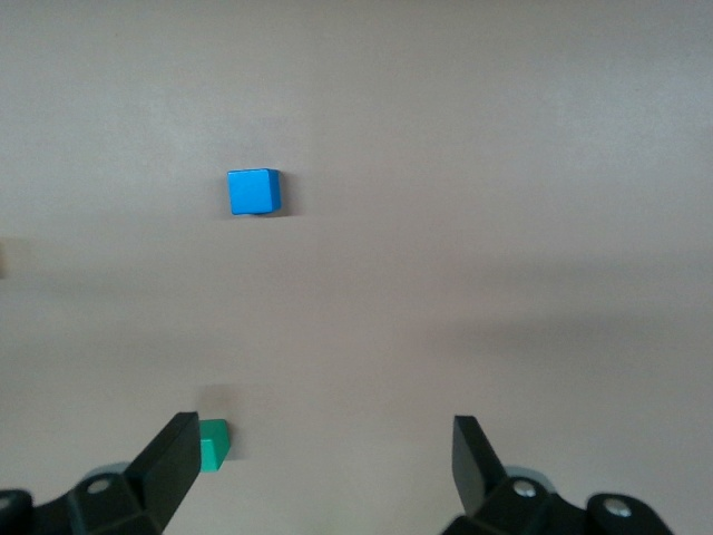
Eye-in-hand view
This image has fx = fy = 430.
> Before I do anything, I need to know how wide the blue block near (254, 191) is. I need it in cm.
6.3 centimeters
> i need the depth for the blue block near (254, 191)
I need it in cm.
48.9 centimeters
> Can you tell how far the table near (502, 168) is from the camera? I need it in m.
0.521 meters
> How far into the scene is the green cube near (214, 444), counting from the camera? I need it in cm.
57.0 centimeters
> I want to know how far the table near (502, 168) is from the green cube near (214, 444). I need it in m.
0.512 meters
